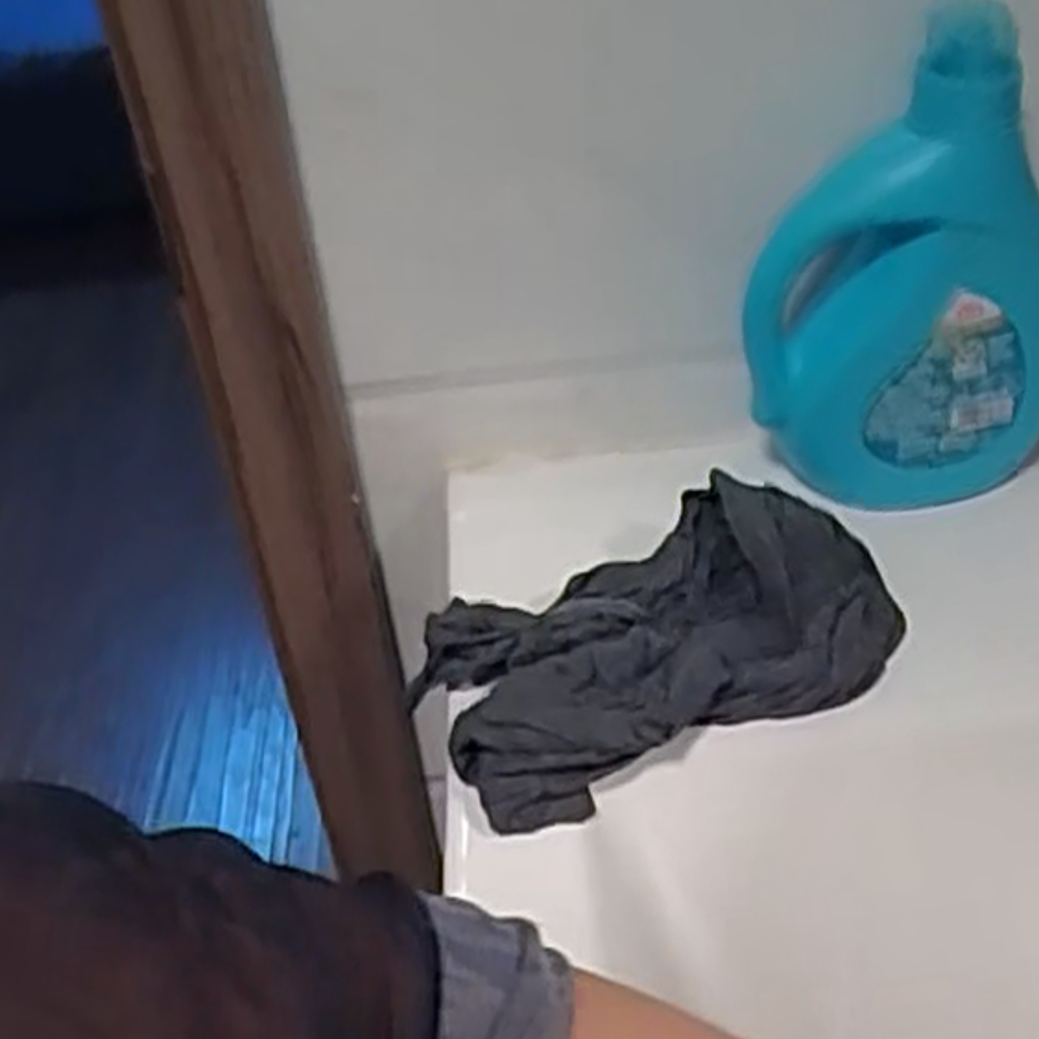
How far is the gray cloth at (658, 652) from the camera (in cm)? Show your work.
Edge pixels: (449, 754), (867, 546)
Actual span ≈ 19.9 cm
Apparent span = √((867 - 449)² + (754 - 546)²) = 467 px
Focal length ≈ 1340 px
Distance = focal length · actual span / apparent span = 1340 · 19.9 / 467 = 57.1 cm
